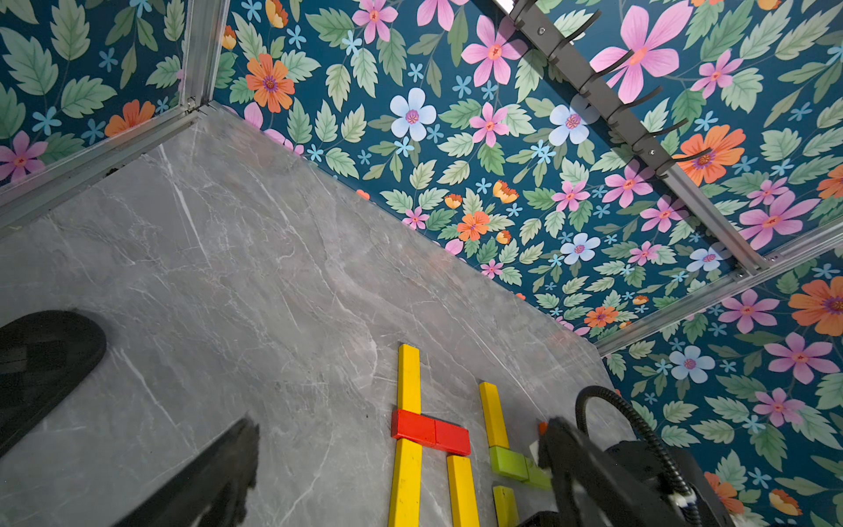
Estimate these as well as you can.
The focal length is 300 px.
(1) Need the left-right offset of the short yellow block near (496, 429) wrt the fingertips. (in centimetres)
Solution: right: 13.4
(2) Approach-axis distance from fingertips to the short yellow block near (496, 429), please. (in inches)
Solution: 9.1
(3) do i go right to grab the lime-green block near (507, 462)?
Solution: Yes.
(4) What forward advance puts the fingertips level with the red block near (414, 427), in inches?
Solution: 7.2
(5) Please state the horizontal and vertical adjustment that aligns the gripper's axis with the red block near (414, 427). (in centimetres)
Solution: right: 0.8; down: 24.7
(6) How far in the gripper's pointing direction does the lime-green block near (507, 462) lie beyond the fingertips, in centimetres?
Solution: 19.7
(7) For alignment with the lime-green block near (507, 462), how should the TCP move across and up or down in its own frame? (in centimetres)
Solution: right: 14.4; down: 34.1
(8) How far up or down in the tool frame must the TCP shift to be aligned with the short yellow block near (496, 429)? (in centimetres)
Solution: down: 32.1
